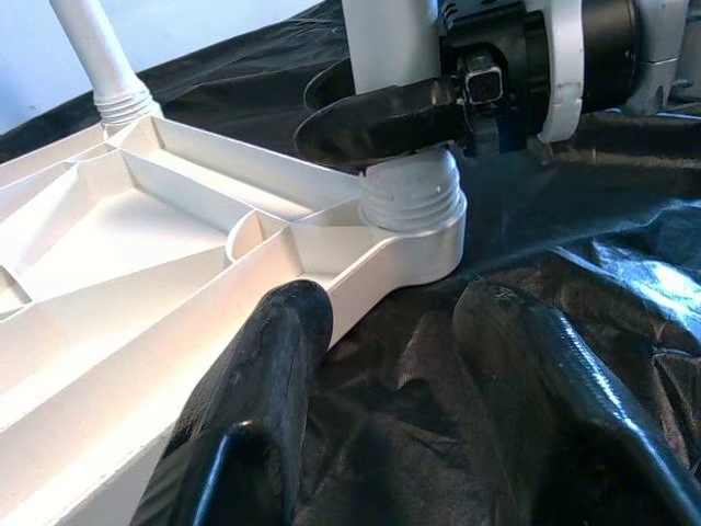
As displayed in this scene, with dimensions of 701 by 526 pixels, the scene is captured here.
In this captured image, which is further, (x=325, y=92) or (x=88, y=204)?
(x=88, y=204)

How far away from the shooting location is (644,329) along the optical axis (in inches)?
7.42

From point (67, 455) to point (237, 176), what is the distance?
20.8cm

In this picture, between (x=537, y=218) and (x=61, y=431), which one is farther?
(x=537, y=218)

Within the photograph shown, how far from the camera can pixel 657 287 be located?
203 mm

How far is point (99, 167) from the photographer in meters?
0.339

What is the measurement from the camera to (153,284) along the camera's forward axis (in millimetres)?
222

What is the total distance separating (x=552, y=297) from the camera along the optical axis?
21.1 centimetres

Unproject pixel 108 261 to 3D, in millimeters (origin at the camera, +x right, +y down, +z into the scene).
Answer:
(-161, 1, 289)

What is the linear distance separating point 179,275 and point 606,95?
0.204 meters

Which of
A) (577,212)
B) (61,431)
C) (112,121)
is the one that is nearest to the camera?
(61,431)

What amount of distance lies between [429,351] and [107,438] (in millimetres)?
138

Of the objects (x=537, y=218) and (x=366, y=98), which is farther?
(x=537, y=218)

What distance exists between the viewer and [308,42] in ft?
1.950

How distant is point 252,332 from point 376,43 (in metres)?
0.131

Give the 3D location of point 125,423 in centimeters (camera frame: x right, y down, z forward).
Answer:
(-9.3, 6.6, 17.9)

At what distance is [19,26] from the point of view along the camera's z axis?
51.4cm

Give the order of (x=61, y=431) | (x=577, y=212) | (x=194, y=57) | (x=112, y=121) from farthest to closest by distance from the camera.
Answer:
(x=194, y=57) → (x=112, y=121) → (x=577, y=212) → (x=61, y=431)

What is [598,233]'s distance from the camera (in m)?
0.238

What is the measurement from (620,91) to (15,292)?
32.9cm

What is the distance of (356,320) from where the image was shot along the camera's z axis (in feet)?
0.692

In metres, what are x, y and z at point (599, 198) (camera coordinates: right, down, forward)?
(0.141, -0.035, 0.259)

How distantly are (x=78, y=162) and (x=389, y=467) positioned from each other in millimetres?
317
